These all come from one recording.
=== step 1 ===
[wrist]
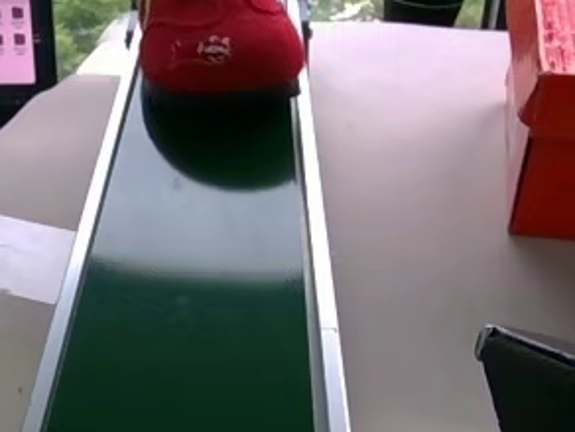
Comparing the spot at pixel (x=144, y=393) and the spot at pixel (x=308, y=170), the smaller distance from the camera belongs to the spot at pixel (x=144, y=393).
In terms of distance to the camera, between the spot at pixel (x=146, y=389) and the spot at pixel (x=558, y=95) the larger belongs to the spot at pixel (x=558, y=95).
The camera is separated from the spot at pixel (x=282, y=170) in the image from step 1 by 33.4 cm.
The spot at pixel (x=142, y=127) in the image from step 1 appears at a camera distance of 37.5 cm.
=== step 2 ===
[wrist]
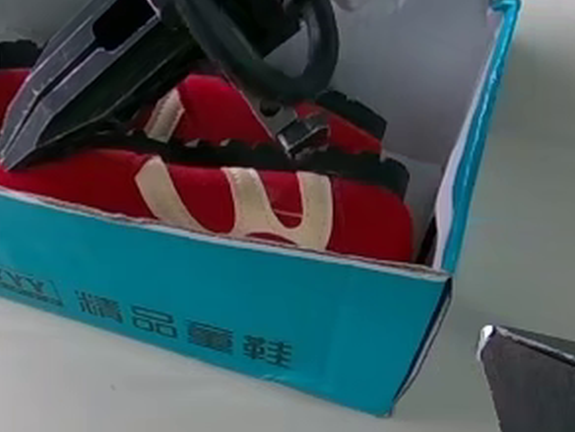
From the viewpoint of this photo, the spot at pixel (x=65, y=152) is 25.9 cm away.
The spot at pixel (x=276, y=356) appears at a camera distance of 26.0 cm.
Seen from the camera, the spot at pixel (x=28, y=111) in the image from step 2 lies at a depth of 25.5 cm.
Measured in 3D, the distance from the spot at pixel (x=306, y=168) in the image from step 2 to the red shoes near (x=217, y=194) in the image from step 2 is 3.0 cm.
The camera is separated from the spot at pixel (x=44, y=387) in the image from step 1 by 23.3 cm.
